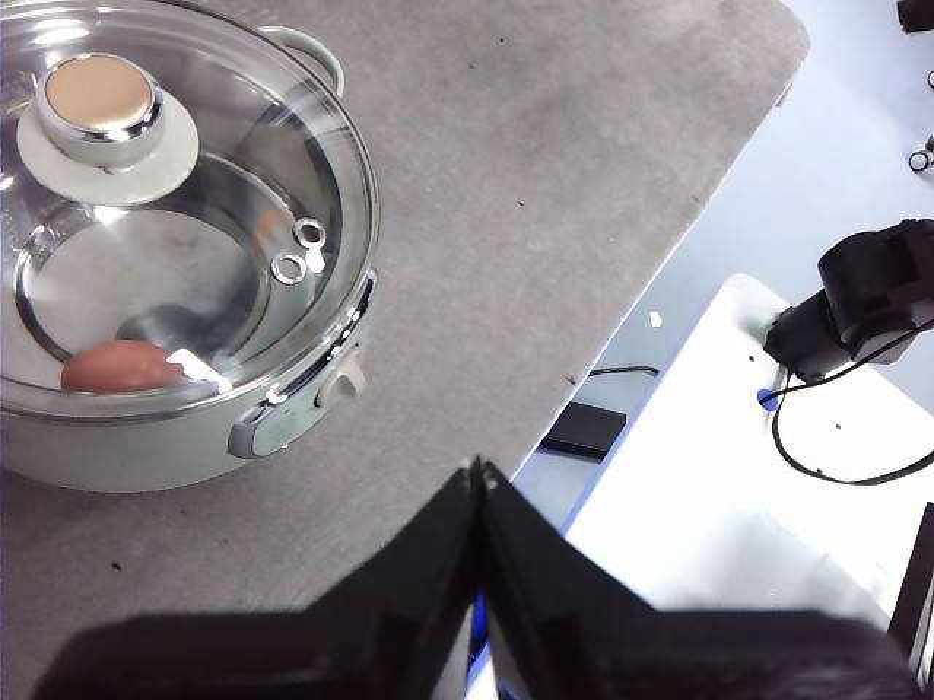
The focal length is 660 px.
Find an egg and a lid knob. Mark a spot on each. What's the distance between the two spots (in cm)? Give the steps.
Egg: pixel (114, 365), depth ≈ 31.0 cm
Lid knob: pixel (98, 102), depth ≈ 26.7 cm
Gap in the image plane ≈ 10.8 cm
Depth gap = 31.0 - 26.7 = 4.3 cm
Total distance = sqrt(gap in the image plane^2 + depth gap^2) = sqrt(10.8^2 + 4.3^2) = 11.6 cm
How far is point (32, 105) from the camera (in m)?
0.28
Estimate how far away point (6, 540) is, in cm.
36.4
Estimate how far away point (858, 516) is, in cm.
52.9
